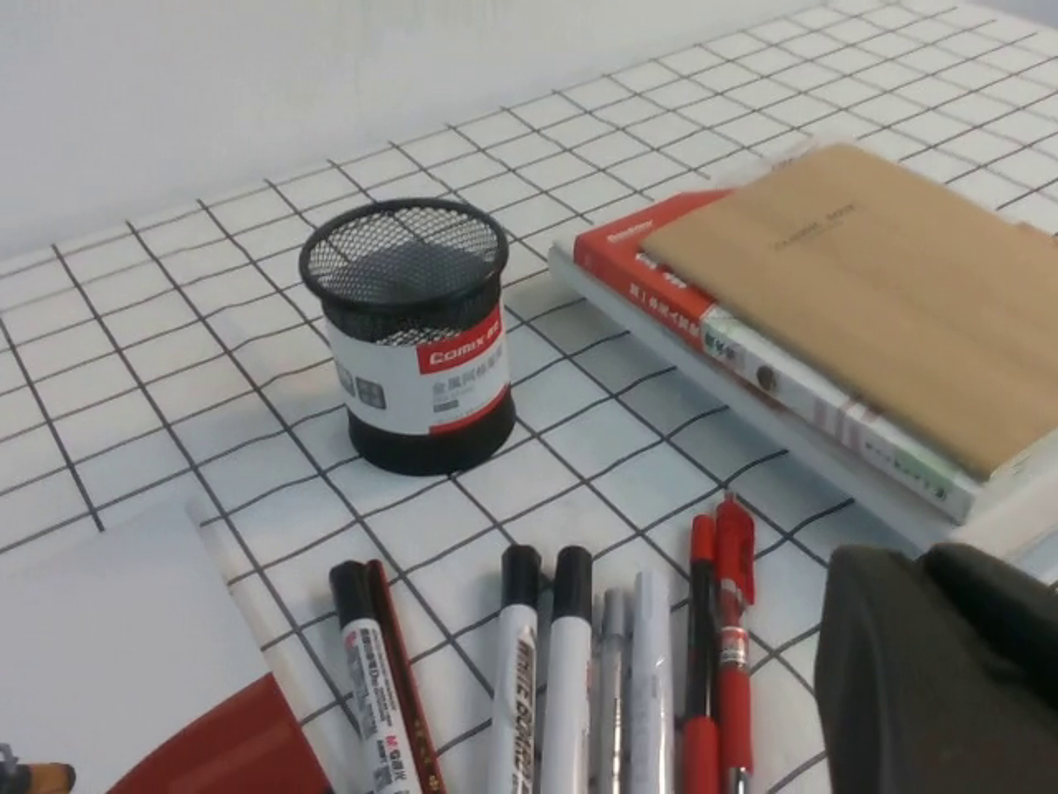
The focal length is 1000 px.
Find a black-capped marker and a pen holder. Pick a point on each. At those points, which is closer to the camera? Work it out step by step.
Black-capped marker: pixel (384, 731), depth ≈ 35.1 cm
Pen holder: pixel (402, 273), depth ≈ 46.4 cm
Comparison: 35.1 < 46.4
Closer: black-capped marker
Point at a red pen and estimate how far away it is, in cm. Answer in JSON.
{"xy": [733, 516], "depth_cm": 42.4}
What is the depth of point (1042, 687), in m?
0.08
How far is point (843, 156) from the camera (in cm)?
54.5
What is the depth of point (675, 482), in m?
0.46
